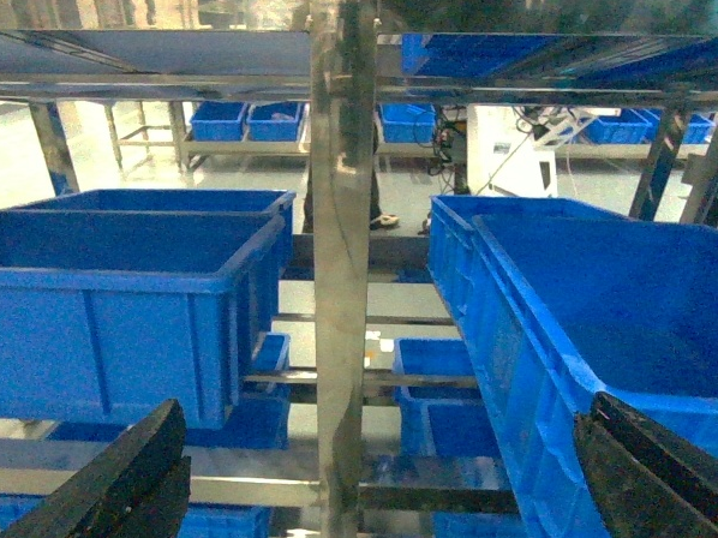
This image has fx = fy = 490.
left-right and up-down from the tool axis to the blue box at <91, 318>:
24.7 centimetres left, then 18.3 centimetres down
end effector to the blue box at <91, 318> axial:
31.2 centimetres
